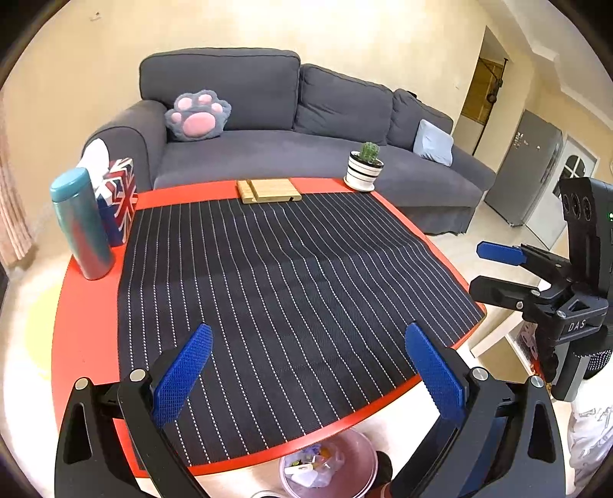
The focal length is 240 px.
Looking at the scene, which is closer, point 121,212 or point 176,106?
point 121,212

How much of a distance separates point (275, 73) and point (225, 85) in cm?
24.3

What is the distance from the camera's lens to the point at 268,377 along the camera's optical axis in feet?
0.744

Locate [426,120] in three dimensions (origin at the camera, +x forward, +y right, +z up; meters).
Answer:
(1.294, 0.824, 0.975)

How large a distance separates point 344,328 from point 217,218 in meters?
0.289

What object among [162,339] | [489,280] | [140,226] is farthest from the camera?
[140,226]

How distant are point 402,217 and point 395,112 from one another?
44.26 inches

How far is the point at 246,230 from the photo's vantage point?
0.394 meters

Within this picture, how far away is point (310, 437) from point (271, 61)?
1247mm

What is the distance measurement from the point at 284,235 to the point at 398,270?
212 mm

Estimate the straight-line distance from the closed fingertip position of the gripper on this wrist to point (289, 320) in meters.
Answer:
0.163

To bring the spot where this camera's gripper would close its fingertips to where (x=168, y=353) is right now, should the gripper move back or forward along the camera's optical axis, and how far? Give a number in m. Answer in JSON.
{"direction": "back", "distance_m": 0.053}

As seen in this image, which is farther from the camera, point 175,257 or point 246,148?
point 246,148

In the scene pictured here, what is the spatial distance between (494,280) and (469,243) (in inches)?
74.76

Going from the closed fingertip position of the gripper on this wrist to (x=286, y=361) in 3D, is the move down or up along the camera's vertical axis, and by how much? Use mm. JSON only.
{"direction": "down", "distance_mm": 80}

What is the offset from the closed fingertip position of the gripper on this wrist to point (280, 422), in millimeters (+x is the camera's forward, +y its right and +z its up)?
(62, -28, -127)

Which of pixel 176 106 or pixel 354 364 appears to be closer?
pixel 354 364

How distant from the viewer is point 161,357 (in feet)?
0.244

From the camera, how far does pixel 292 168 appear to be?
0.727 metres

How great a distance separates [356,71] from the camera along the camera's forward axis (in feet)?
3.929

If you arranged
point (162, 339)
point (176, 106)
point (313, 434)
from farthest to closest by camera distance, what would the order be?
point (176, 106), point (162, 339), point (313, 434)

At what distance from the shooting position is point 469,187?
51.65 inches

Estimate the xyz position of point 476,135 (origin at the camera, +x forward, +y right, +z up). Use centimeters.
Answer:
(247.8, 248.0, 183.4)

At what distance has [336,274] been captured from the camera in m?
0.360

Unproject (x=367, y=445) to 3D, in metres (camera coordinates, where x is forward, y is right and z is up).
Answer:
(0.387, 0.129, -0.409)

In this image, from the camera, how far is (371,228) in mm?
484

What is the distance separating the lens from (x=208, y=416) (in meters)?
0.179
